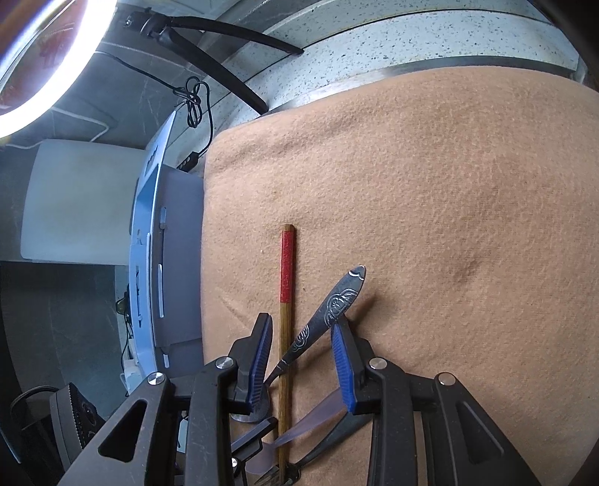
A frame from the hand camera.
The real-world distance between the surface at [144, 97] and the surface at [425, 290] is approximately 47.1 cm.
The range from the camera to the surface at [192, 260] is 21.6 cm.
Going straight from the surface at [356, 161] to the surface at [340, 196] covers 2.2 cm.
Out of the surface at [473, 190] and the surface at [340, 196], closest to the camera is the surface at [473, 190].
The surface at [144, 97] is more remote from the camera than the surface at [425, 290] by 16.2 cm.
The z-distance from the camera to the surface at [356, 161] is 11.6 cm.
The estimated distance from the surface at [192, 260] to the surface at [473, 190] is 23.3 cm.
